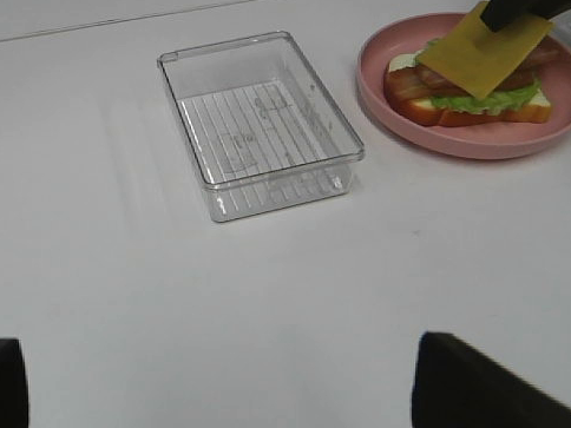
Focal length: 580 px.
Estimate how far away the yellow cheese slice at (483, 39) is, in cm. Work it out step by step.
True span ≈ 6.5 cm
Edge pixels: (463, 18), (513, 71)
Apparent span = √((513 − 463)² + (71 − 18)²) = 73 px
Distance = focal length × true span / apparent span = 580 × 6.5 / 73 = 51.6 cm
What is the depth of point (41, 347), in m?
0.407
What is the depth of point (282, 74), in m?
0.593
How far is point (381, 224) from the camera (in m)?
0.471
